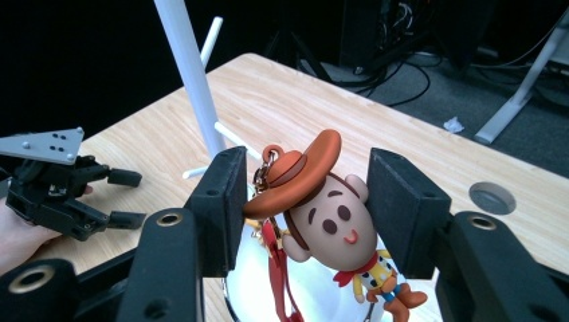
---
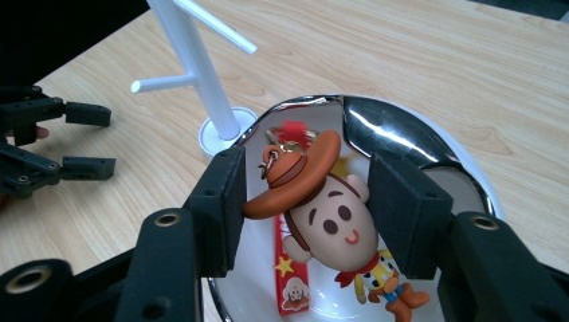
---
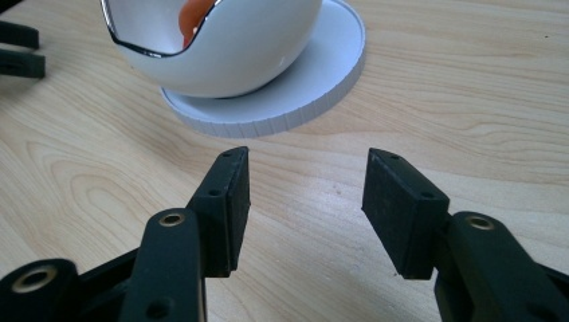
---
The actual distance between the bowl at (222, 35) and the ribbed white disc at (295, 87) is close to 0.07 m.
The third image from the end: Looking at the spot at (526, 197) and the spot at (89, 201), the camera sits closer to the spot at (526, 197).
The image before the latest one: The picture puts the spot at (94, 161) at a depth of 0.26 m.
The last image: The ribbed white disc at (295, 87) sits 0.20 m from the camera.
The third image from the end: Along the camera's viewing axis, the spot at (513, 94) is 1.45 m out.
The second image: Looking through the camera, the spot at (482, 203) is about 0.10 m away.
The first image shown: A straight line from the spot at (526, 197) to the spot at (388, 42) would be 1.44 m long.
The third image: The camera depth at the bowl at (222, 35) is 0.14 m.
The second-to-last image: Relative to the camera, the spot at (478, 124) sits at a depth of 0.24 m.
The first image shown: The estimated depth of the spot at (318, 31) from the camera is 1.55 m.
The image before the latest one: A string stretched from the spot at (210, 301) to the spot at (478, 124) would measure 0.25 m.
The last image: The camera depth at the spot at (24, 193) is 0.21 m.
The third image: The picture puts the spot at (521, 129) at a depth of 0.16 m.
